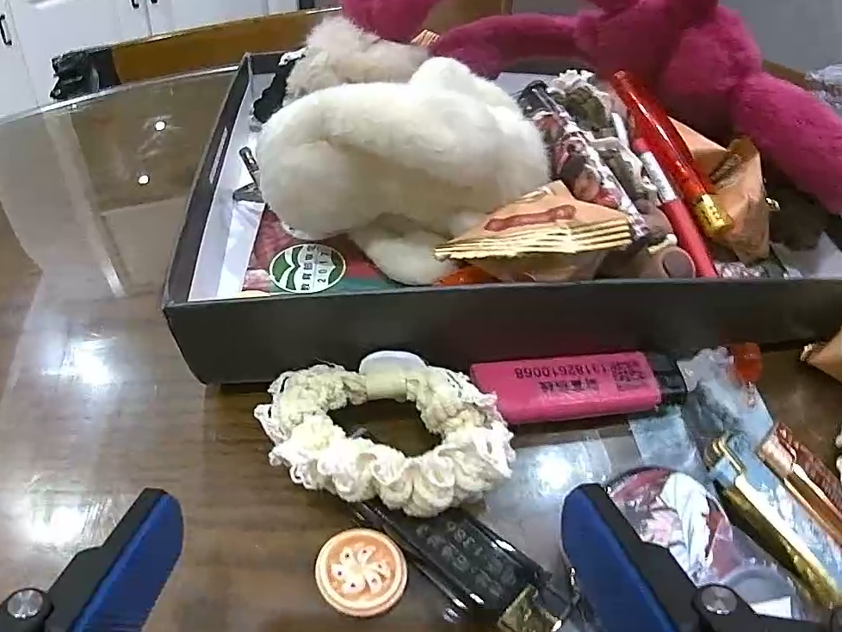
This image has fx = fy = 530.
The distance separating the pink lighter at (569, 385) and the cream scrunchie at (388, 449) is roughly 7.2 cm.
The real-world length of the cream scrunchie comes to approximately 7.2 cm.
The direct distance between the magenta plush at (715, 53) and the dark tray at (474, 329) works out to 17.6 cm.
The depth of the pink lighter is 16.6 cm.
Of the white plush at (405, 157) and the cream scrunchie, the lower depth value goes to the cream scrunchie.
